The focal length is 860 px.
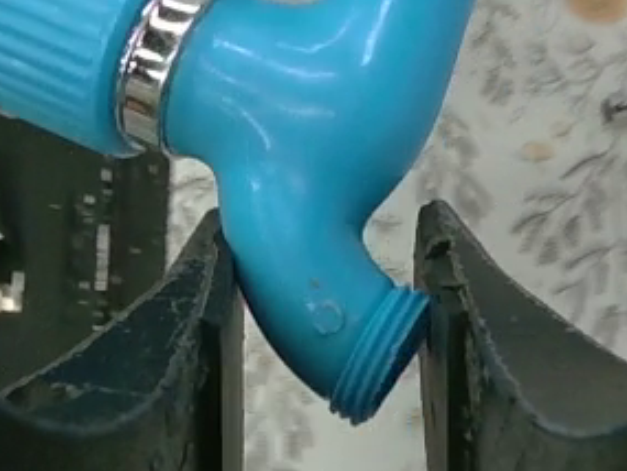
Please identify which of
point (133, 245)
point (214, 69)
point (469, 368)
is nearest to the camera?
point (469, 368)

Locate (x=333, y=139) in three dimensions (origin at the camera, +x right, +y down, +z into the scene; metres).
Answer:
(0.003, -0.013, 0.117)

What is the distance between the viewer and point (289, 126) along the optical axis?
11.6cm

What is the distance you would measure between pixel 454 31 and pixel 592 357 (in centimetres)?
5.6

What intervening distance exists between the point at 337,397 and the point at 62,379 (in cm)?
4.6

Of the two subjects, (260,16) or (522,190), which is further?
(522,190)

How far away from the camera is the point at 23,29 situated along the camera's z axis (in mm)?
119

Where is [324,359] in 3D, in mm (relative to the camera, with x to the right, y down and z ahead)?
(2, 16, 118)

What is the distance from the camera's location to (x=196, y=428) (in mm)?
83

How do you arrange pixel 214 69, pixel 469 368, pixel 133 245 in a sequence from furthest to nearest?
pixel 133 245
pixel 214 69
pixel 469 368

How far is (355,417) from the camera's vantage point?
0.120 metres

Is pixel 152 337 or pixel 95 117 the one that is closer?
pixel 152 337

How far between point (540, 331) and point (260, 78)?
0.167ft

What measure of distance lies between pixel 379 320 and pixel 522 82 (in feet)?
1.169

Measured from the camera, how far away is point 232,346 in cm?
10.5

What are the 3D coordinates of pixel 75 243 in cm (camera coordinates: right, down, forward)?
(-11.1, 0.3, 41.3)

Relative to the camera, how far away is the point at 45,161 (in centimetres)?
42.4

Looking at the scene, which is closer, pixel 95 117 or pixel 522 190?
pixel 95 117

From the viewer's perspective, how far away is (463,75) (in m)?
0.446

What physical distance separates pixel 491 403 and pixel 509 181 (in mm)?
363

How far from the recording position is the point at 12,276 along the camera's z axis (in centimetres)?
40.6

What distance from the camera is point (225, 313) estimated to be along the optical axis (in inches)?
4.04

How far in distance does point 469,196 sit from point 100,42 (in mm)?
325
